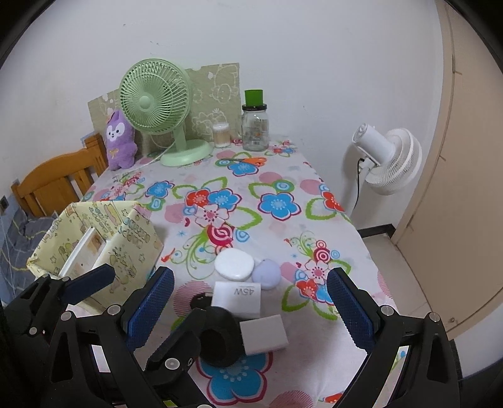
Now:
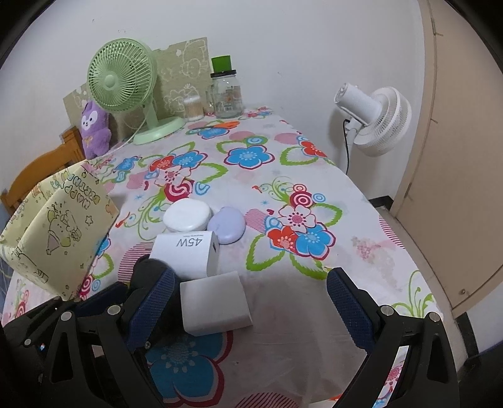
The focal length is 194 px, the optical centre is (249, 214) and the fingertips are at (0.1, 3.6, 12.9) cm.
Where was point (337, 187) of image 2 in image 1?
[349, 244]
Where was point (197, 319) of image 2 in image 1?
[254, 346]
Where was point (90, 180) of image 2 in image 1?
[142, 221]
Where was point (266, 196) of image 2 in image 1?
[295, 250]
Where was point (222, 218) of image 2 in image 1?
[263, 269]
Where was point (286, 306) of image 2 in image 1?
[308, 336]
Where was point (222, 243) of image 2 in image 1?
[263, 289]
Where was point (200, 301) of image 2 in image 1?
[256, 335]
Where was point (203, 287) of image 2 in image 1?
[256, 325]
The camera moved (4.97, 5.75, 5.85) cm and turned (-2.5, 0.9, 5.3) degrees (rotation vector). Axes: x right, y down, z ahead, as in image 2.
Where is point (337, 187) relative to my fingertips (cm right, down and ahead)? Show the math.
Match in image 1: (349, 244)
Lens distortion: too large to triangulate
Estimated depth ~ 23.2 cm
Right of the camera ~ 11.4 cm
Down from the camera ~ -3.6 cm
From the fingertips = (right, down, depth) - fingertips = (11.4, -3.6, 23.2) - (0.1, 3.6, 12.9) = (11.3, -7.2, 10.3) cm
Between the fingers? no
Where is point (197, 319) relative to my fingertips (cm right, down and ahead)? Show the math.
Match in image 1: (254, 346)
Lens distortion: too large to triangulate
Estimated depth ~ 11.1 cm
Right of the camera ~ -3.5 cm
Down from the camera ~ 6.9 cm
From the fingertips = (right, down, depth) - fingertips = (-3.5, 6.9, 11.1) - (0.1, 3.6, 12.9) = (-3.6, 3.3, -1.8) cm
Between the fingers? no
